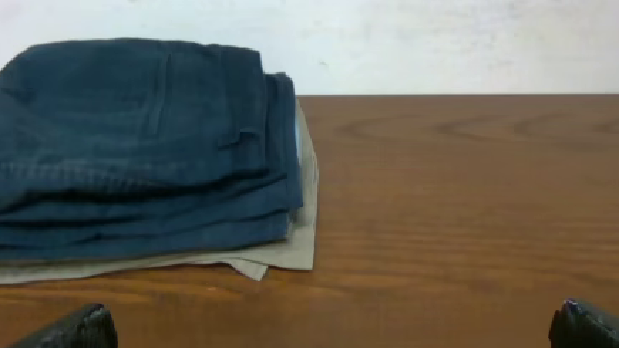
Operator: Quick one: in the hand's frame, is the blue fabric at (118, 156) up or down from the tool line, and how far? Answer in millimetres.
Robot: It's 60 millimetres down in the gripper's frame.
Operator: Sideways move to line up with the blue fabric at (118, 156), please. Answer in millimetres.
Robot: Looks like 144 millimetres to the left.
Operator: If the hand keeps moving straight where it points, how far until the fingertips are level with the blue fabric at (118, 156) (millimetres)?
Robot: I'd say 207 millimetres.
